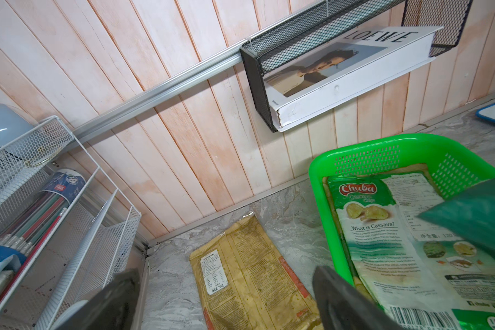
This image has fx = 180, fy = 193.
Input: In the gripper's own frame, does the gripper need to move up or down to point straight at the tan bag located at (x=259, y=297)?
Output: You'd move down.
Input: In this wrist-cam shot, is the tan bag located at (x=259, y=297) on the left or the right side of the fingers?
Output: Hmm, right.
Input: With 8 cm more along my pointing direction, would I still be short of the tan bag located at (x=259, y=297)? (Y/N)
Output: Y
